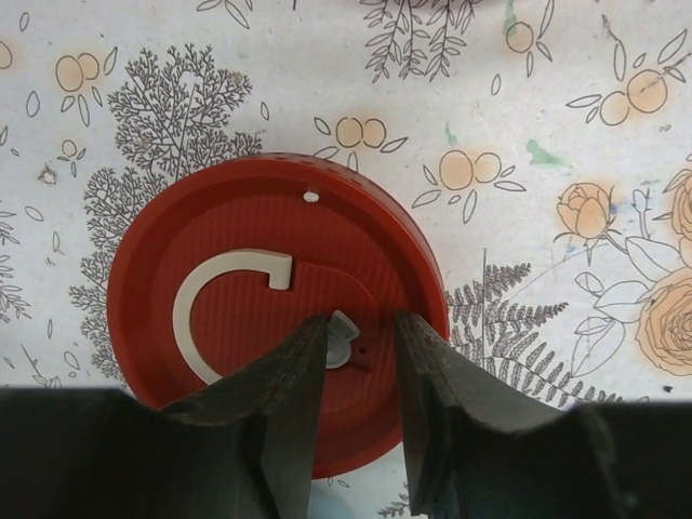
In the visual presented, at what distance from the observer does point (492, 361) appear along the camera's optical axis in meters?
0.166

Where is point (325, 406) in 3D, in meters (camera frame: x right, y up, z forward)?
(-0.007, -0.051, 0.161)

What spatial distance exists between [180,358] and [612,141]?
0.523 ft

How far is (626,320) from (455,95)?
0.096 metres

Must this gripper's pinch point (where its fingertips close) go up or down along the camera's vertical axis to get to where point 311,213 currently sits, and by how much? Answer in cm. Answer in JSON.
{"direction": "up", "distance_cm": 3.4}

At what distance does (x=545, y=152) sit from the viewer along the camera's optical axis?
0.474 ft

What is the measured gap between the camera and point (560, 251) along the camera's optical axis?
152mm

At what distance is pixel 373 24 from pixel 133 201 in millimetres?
101

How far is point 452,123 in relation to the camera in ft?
0.479

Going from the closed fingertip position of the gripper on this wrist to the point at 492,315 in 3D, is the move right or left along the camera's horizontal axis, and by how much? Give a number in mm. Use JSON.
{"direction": "right", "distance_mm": 47}

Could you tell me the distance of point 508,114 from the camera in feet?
0.469

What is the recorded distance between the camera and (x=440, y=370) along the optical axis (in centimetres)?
9.2

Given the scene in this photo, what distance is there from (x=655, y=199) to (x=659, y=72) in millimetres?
38

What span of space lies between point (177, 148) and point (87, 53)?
4.1cm

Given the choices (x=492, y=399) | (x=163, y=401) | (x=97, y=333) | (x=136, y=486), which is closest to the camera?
(x=136, y=486)

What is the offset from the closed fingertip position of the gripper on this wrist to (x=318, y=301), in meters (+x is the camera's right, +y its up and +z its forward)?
(-0.013, 0.007, 0.001)

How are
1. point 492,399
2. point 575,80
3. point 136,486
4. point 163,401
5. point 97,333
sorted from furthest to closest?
1. point 97,333
2. point 163,401
3. point 575,80
4. point 492,399
5. point 136,486

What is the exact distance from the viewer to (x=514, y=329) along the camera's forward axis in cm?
16.2

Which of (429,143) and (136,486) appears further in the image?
(429,143)

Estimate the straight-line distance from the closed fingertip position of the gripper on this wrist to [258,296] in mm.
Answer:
34

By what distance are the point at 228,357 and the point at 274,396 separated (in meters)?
0.087

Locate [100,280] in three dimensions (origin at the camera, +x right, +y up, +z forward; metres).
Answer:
(-0.092, -0.008, 0.178)

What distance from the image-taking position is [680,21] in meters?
0.130

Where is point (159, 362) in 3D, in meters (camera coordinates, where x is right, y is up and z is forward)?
(-0.065, -0.036, 0.164)

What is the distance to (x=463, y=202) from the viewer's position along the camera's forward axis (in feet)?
0.499

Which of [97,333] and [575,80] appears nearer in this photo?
[575,80]
